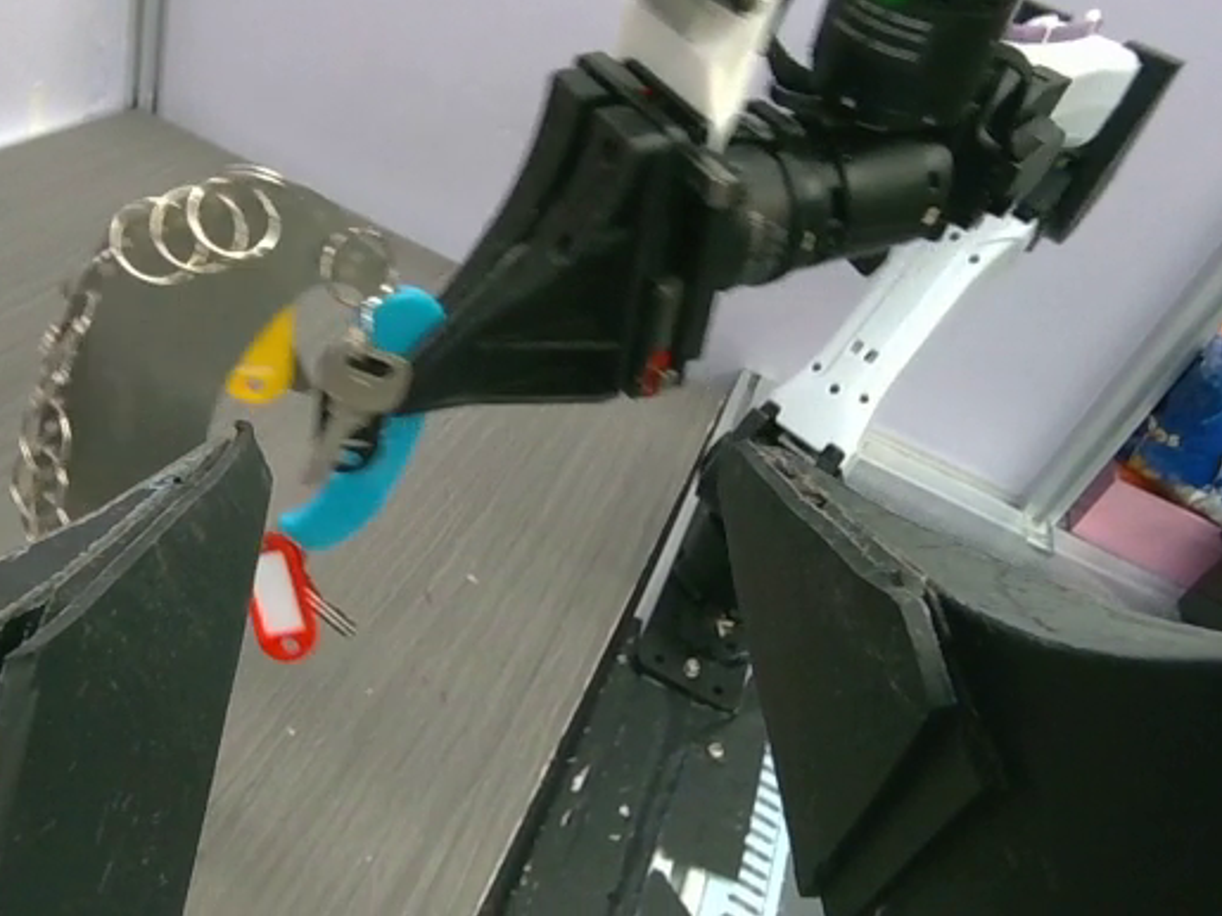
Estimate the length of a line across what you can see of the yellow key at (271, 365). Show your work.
Real size ≈ 2.7 cm
Edge pixels: (246, 402), (295, 332)
Apparent size = √((295 - 246)² + (402 - 332)²) = 85 px
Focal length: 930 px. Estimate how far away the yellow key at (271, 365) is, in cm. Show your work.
Depth = focal length · real size / apparent size = 930 · 2.7 / 85 = 29.5 cm
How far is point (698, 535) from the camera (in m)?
0.626
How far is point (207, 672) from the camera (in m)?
0.121
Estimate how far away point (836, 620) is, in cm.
10.4
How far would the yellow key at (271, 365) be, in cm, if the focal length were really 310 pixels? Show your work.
Depth = focal length · real size / apparent size = 310 · 2.7 / 85 = 9.8 cm
